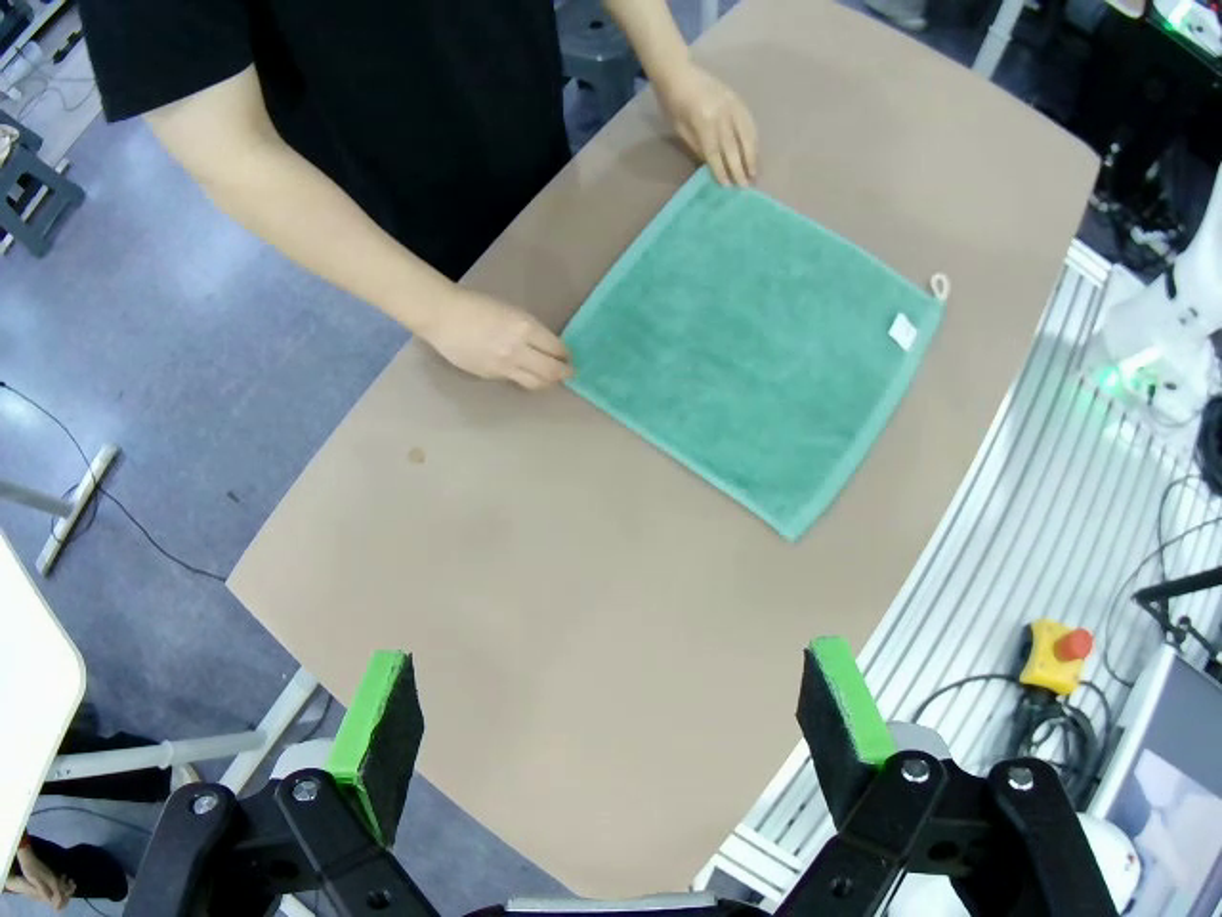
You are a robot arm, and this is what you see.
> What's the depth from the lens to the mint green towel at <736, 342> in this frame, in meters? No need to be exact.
0.74m
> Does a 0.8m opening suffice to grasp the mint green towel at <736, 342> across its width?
Yes
